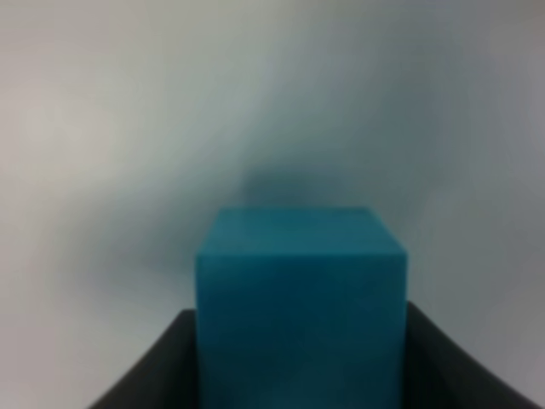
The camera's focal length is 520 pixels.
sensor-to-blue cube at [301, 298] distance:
10.0 centimetres
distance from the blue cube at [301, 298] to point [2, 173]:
8.5 centimetres
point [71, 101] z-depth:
13.1 centimetres
